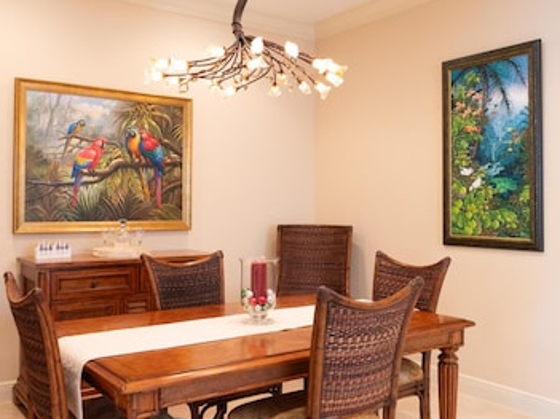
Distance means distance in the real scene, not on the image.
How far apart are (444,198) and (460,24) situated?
1196 millimetres

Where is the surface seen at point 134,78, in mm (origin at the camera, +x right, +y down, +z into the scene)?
(-1062, -956, 4253)

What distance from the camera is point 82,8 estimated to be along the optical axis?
4.02 m

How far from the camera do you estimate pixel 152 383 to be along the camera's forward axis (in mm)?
1890

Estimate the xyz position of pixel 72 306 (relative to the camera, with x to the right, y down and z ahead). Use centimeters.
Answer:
(-125, 58, 351)

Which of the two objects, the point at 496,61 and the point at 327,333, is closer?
the point at 327,333

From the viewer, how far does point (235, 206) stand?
190 inches

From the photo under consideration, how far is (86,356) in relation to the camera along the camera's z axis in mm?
2115

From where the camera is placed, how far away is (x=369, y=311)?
6.94 feet

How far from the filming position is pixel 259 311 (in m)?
2.72

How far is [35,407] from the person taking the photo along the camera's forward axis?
214 centimetres

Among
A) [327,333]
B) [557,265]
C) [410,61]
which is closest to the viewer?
[327,333]

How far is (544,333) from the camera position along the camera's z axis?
12.2ft

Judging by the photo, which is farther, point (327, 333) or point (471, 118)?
point (471, 118)

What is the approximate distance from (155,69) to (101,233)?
1.81 meters

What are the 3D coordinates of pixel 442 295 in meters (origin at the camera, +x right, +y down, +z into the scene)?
(1.14, 0.60, 4.28)

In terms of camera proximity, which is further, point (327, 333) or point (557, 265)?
point (557, 265)

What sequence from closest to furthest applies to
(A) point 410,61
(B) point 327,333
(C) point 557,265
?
(B) point 327,333 < (C) point 557,265 < (A) point 410,61

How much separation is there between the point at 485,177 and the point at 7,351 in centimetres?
331

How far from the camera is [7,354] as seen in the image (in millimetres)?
3780

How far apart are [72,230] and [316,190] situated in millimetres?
2227

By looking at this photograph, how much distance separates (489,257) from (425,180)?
72 cm

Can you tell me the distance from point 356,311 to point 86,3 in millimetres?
3100
